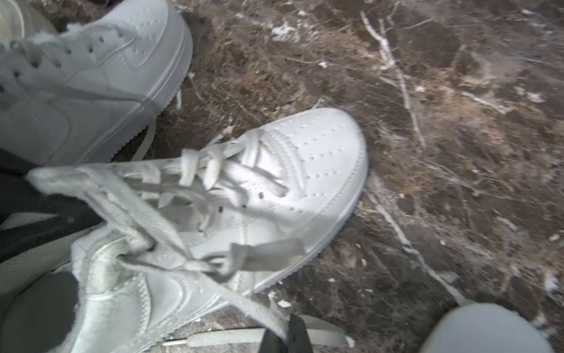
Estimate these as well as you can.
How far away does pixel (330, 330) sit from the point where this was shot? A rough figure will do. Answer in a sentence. The range from the camera to pixel (330, 330) is 187 millimetres.
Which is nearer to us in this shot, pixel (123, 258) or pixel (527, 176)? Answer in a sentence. Comparing pixel (123, 258) and pixel (527, 176), the smaller distance from the camera belongs to pixel (123, 258).
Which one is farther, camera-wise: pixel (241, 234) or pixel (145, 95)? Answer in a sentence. In terms of distance to the camera, between pixel (241, 234) and pixel (145, 95) the larger belongs to pixel (145, 95).
